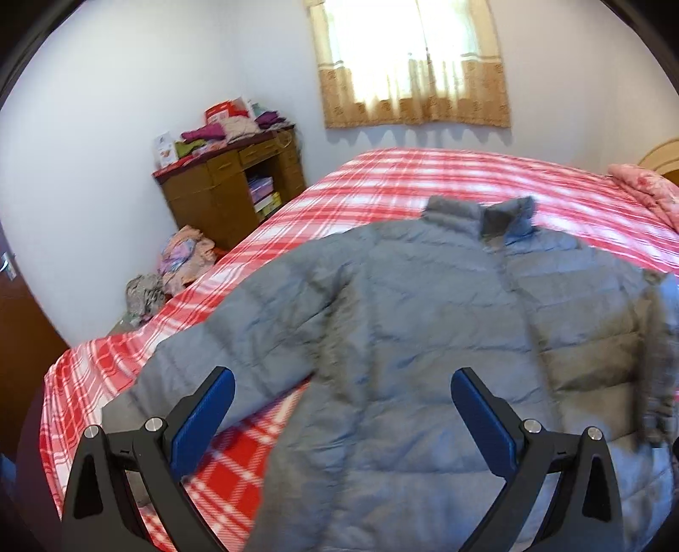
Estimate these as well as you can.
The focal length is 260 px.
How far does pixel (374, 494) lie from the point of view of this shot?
~14.5 cm.
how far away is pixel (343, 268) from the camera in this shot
~32.1 cm.
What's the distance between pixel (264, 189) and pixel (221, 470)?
~207.8 cm.
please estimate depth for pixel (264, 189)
~194.9 cm.
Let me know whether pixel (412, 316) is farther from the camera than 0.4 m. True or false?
False.
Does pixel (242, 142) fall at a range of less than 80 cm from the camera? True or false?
False.
